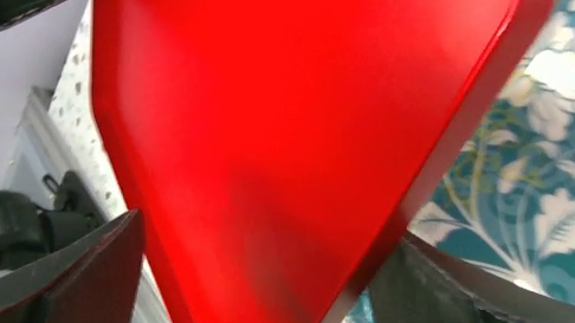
Robot, is the red lid under 3 centimetres from your finger tips?
no
